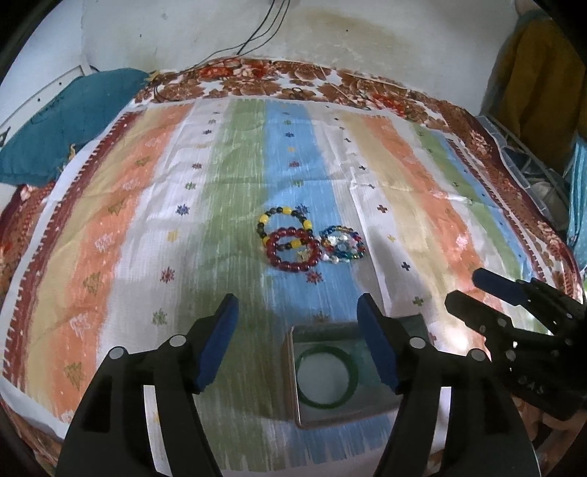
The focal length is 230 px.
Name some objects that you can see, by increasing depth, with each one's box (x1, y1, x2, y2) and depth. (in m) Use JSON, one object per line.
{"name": "rectangular metal tray", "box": [282, 315, 428, 429], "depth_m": 0.198}
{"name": "green bangle", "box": [295, 345, 358, 409], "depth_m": 0.219}
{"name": "striped cloth", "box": [0, 97, 572, 476], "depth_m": 0.269}
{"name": "red bead bracelet", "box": [266, 227, 321, 273], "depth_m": 0.313}
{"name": "colorful bead bracelet", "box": [320, 225, 366, 263], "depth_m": 0.321}
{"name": "colorful bead bracelet", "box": [256, 207, 313, 251], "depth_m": 0.331}

